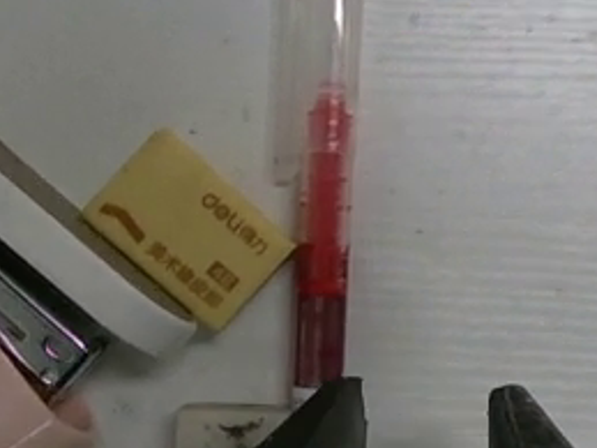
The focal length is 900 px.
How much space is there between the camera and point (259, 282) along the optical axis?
16.6 centimetres

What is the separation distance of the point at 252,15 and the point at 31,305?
2.69 inches

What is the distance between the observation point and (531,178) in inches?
6.98

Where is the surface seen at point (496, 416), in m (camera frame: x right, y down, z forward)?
(0.027, 0.027, 0.122)

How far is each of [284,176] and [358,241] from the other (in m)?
0.019

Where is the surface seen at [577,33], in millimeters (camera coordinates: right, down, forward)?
(56, -38, 179)

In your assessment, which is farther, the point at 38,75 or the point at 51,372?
the point at 38,75

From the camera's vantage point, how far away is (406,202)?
0.583 feet

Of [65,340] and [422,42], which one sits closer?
[65,340]

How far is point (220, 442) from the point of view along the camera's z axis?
168 millimetres

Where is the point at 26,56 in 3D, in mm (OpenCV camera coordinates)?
(-50, -31, 182)

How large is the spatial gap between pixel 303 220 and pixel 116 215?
1.35 inches

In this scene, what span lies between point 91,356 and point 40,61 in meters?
0.058

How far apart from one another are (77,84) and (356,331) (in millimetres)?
70

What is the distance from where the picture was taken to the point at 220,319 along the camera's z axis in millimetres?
165

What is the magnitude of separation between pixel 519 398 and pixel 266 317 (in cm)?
6.2

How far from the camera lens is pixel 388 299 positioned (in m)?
0.177

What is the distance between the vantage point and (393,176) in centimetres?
17.8

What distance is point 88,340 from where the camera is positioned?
160mm

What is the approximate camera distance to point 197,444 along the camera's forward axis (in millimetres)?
171
